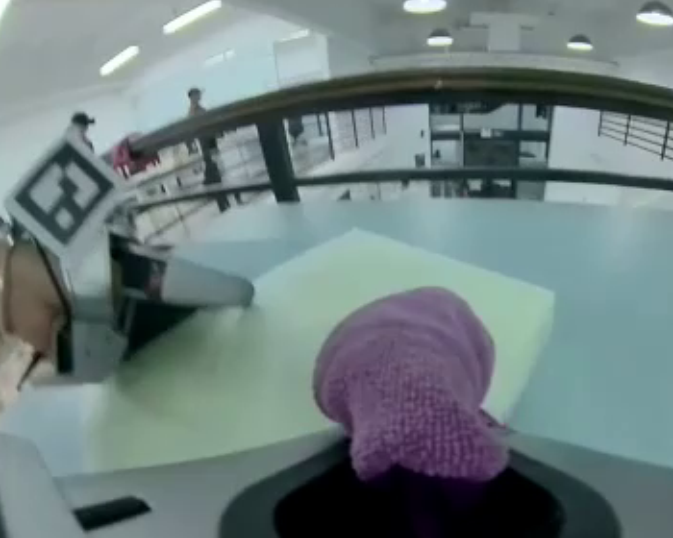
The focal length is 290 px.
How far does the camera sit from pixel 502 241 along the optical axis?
1.180ft

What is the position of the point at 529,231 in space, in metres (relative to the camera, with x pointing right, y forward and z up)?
(0.283, 0.366, 0.060)

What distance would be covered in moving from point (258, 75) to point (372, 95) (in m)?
5.232

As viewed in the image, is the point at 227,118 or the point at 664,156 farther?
the point at 664,156

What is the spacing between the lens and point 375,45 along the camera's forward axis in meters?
5.053

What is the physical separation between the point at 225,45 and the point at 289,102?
215.22 inches

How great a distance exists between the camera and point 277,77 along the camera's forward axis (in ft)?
15.201

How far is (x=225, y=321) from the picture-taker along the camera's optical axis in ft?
0.781

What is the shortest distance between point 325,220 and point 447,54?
6471 mm

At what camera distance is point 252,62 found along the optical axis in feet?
14.986

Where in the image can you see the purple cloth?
[406, 379]

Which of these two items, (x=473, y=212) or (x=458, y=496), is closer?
(x=458, y=496)

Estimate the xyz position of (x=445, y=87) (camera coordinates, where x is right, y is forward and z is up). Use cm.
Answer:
(20.9, 52.8, 38.9)

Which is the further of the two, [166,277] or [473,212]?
[473,212]

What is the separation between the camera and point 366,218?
0.535 meters

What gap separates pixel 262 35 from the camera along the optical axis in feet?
14.013

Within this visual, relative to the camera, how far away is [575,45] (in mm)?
3400

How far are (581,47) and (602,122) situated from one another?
1.589 meters
